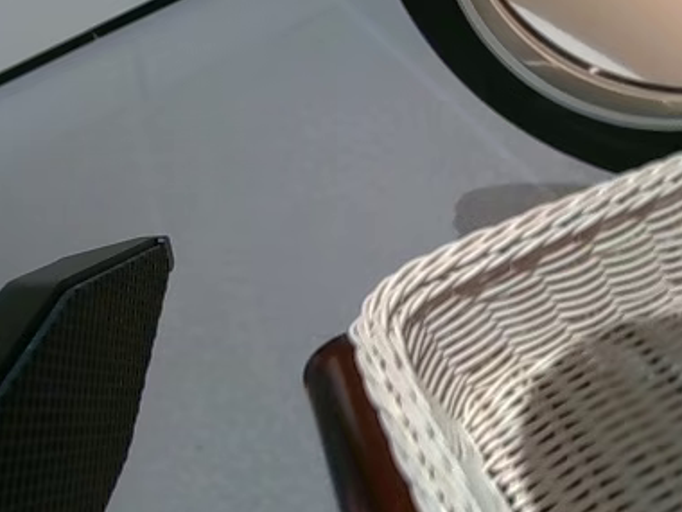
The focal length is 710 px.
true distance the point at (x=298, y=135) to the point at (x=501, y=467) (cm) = 93.0
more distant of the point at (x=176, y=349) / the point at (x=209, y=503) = point at (x=176, y=349)
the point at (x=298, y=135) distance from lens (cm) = 114.6
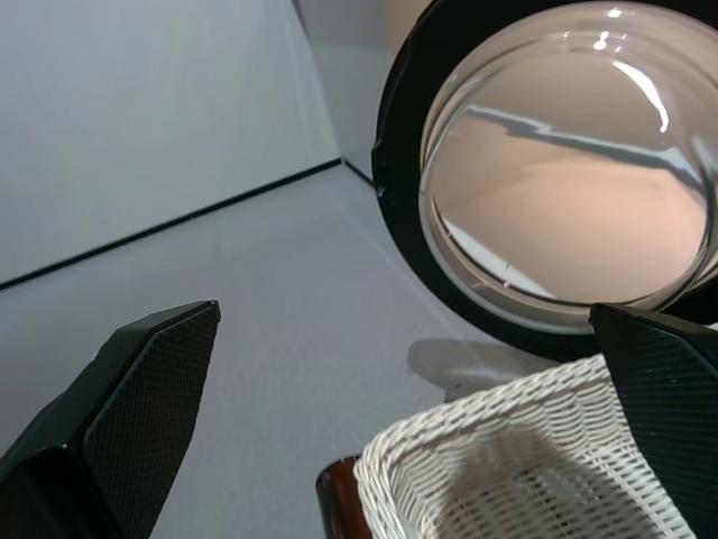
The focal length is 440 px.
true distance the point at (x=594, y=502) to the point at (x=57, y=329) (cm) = 151.3
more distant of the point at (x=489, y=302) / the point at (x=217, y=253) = point at (x=217, y=253)
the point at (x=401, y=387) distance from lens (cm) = 83.0
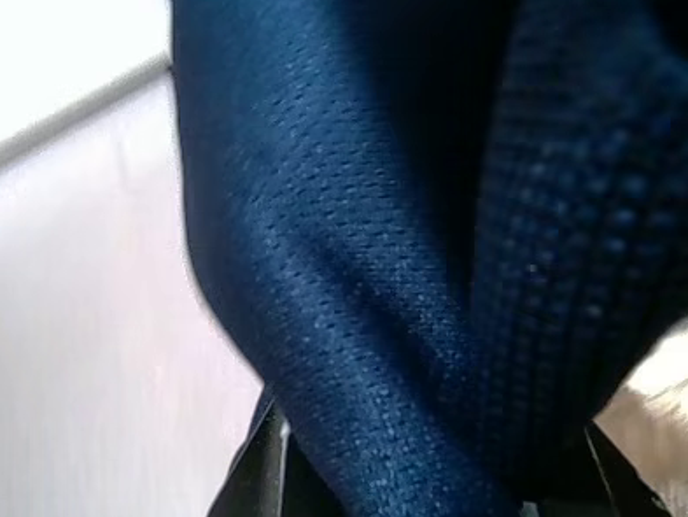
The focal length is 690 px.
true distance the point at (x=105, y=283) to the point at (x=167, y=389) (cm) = 32.4
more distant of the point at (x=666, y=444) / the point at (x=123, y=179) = point at (x=123, y=179)
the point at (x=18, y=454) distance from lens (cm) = 95.6
